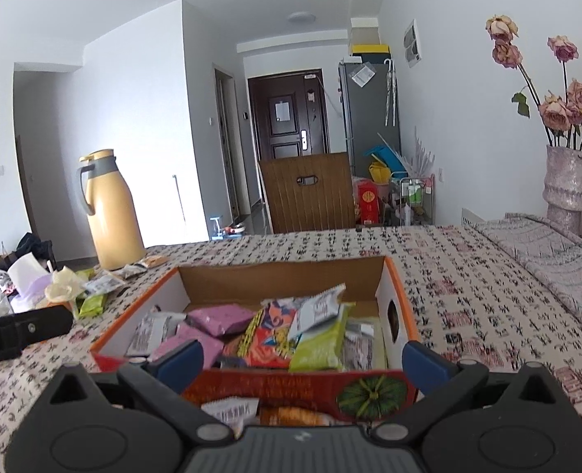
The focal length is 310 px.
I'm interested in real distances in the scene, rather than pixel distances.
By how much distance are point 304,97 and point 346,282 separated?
4646 mm

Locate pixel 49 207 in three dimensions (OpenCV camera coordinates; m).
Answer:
(-3.149, -0.487, 3.062)

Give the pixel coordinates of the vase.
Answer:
(565, 180)

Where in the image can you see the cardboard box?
(397,303)

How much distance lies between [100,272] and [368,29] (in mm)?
3862

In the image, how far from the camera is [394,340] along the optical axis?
0.292m

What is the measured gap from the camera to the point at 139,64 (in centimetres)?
246.8

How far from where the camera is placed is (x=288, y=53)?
421.2 centimetres

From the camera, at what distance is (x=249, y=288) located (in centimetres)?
45.5

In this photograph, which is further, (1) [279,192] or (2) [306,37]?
(2) [306,37]

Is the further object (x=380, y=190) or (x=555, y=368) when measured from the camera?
(x=380, y=190)

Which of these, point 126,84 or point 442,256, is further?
point 126,84

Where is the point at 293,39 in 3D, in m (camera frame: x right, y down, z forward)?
(-0.002, -2.963, 3.893)

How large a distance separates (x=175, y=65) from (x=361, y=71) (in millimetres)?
1816

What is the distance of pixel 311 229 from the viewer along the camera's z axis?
4.311 ft

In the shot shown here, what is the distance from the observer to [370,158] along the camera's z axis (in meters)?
2.956

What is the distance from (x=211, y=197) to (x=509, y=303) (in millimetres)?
3026

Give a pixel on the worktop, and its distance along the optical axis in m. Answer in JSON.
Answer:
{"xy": [487, 303], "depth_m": 0.372}

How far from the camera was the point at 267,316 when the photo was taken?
0.358 metres

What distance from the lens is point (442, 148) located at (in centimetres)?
173.1
